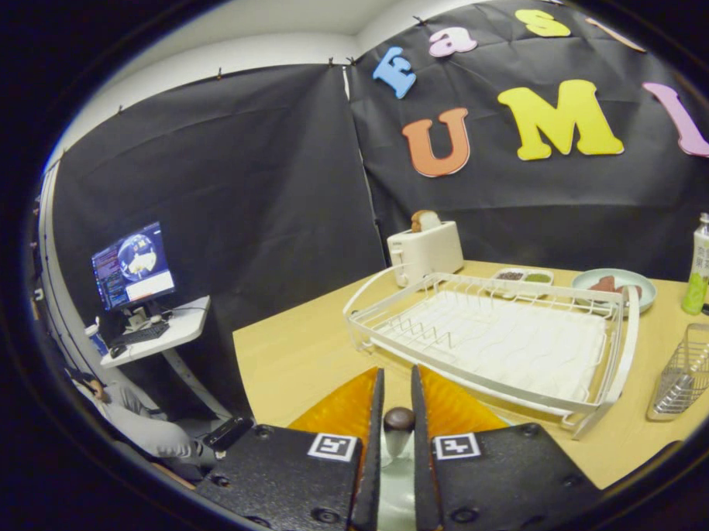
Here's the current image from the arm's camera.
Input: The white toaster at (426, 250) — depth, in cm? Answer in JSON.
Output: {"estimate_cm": 57.8}
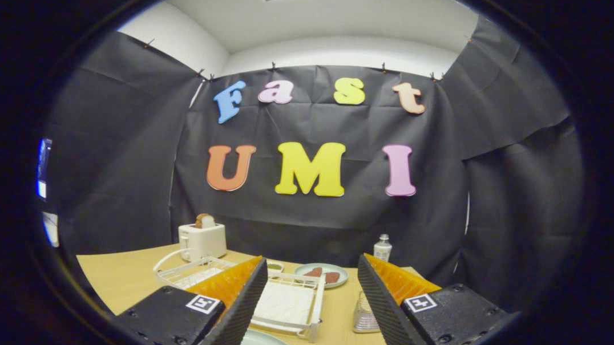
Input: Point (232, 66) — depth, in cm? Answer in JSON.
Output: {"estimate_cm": 126.9}
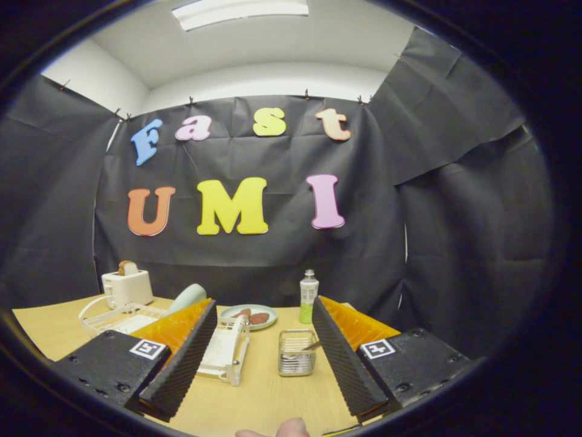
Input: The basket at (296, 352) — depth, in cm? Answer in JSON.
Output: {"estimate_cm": 25.8}
